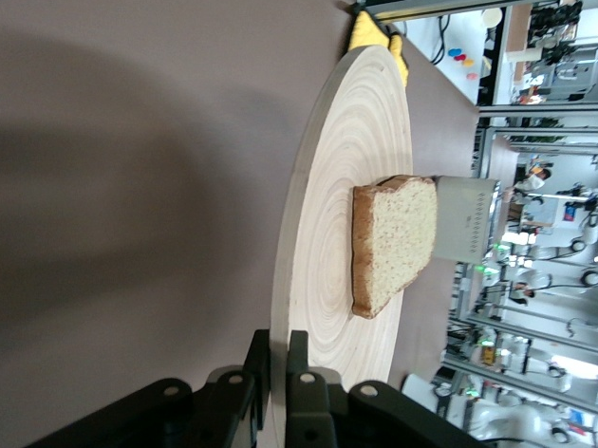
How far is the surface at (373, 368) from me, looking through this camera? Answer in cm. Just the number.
31.7
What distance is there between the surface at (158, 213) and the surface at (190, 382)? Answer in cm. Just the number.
18.5
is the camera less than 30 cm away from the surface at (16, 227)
yes
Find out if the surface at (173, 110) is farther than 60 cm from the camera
no
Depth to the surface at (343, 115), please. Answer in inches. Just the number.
8.7
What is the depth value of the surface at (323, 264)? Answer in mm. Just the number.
227
